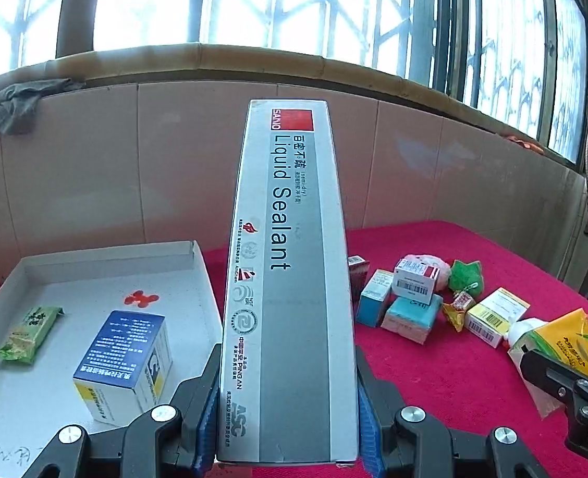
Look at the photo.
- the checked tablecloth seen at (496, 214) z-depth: Checked tablecloth not found.
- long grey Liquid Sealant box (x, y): (290, 271)
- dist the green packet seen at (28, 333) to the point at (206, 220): 11.3 inches.
